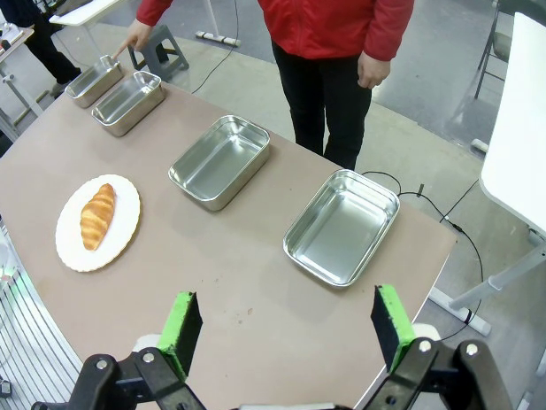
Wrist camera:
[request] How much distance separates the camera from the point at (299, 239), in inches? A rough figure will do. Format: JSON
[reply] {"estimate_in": 21}
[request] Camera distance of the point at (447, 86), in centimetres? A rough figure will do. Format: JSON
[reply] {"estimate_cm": 192}
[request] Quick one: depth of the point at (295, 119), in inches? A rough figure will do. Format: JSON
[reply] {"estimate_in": 51}
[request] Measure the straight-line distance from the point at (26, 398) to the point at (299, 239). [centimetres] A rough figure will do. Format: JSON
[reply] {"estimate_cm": 83}
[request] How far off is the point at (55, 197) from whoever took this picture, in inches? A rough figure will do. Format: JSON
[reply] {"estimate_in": 26}
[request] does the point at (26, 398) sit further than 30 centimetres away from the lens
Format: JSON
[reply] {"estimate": true}
